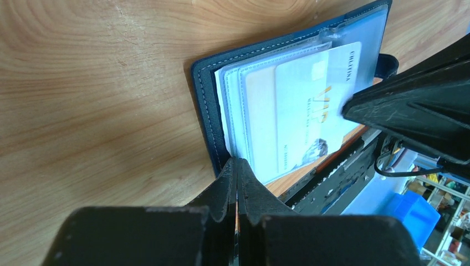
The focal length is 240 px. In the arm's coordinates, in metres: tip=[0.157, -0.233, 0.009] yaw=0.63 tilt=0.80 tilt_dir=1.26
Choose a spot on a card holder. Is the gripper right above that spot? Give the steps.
Card holder: at (345, 30)
Spot straight below the gripper: (231, 159)
Gap right in the image: about 0.057 m
Gap up in the image: about 0.077 m
Image right, in the arm's axes = (cos(yaw), sin(yaw)) = (cos(0.63), sin(0.63)) = (0.808, 0.589)
Image up, in the arm's axes = (-sin(yaw), cos(yaw)) = (-0.589, 0.808)
Move = gap right * image right + gap up * image up = 0.057 * (0.808, 0.589) + 0.077 * (-0.589, 0.808) = (0.001, 0.096) m
New position = tip + move = (0.157, -0.233) + (0.001, 0.096) = (0.158, -0.137) m
Distance to move = sqrt(0.001^2 + 0.096^2) = 0.096 m
Lined up (within 0.02 m)? 0.096 >= 0.02, so no
